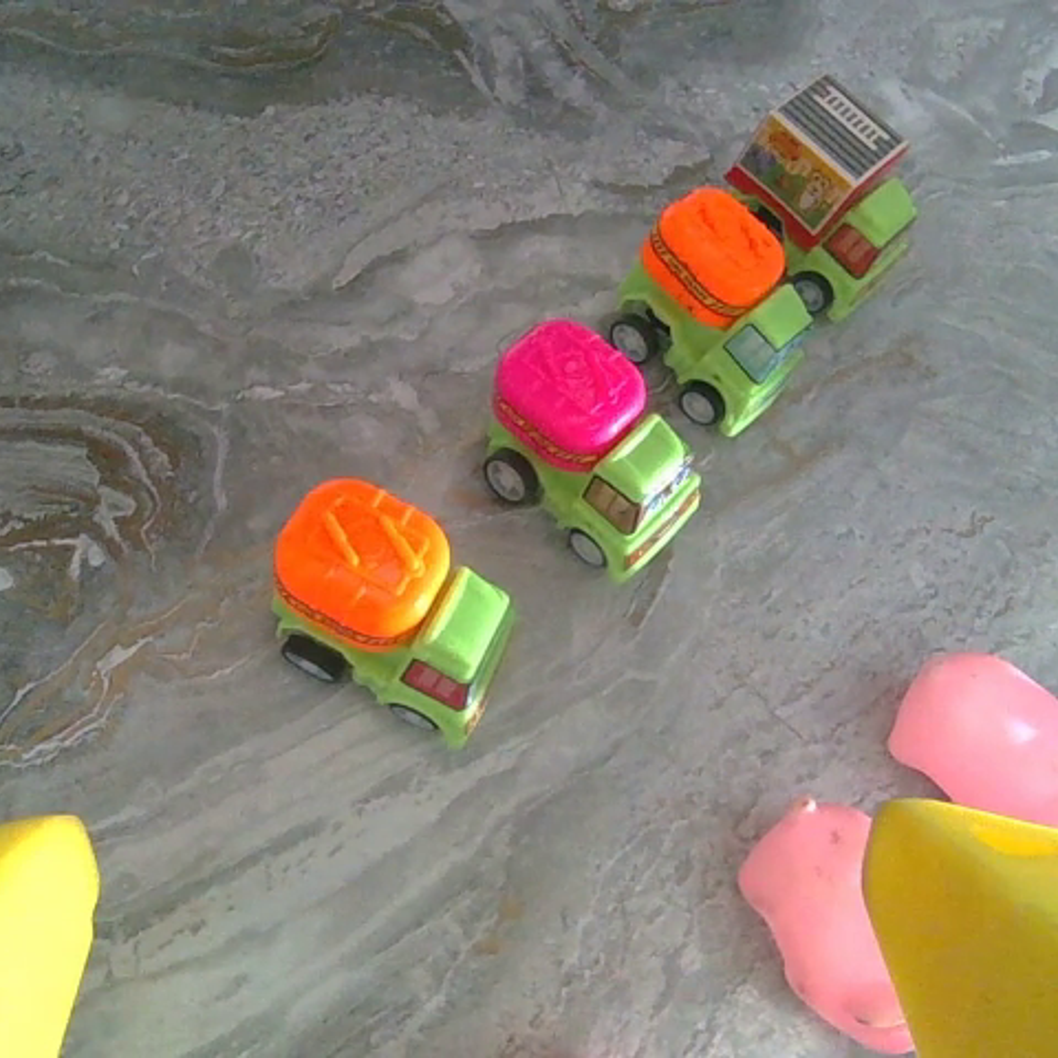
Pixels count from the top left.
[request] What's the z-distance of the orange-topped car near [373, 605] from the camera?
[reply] About 14.8 centimetres.
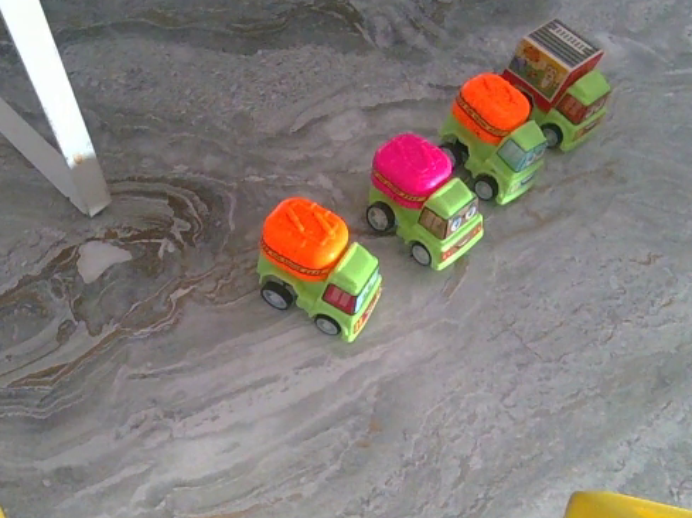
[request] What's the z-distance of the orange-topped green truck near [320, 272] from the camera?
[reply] About 19.7 centimetres.
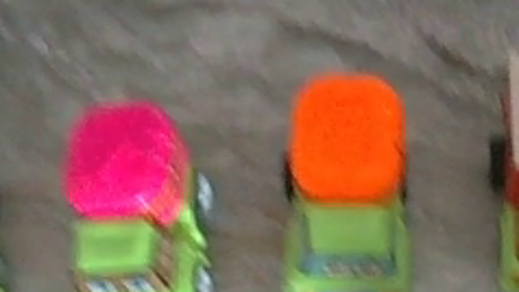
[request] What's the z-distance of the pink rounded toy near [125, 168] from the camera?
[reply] About 19.0 centimetres.
